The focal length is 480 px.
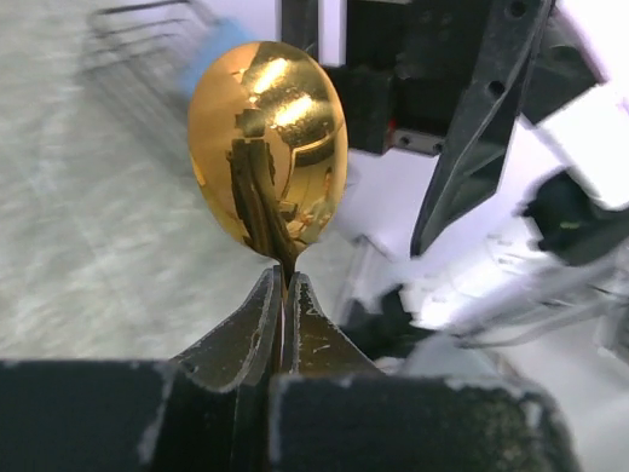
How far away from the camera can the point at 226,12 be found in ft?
2.639

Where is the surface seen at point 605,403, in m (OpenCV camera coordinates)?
(0.713, 0.410, 1.168)

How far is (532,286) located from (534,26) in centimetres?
78.2

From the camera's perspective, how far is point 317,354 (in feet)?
0.273

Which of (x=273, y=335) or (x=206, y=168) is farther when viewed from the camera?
(x=206, y=168)

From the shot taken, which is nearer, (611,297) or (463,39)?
(463,39)

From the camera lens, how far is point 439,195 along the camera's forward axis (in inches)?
8.20

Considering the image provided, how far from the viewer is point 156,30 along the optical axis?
0.814 metres

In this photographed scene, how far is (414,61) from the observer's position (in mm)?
241

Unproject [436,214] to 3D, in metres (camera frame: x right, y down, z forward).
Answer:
(0.055, -0.010, 0.213)

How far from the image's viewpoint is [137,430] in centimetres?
3.1

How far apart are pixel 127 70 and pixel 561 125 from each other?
0.633m

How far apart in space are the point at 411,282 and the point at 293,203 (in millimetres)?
556

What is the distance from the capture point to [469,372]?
0.992 metres

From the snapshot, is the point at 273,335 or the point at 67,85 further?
the point at 67,85

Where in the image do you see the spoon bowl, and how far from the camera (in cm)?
(269,150), 11.6 cm

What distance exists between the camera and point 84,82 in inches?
25.81

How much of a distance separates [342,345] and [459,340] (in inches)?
39.11
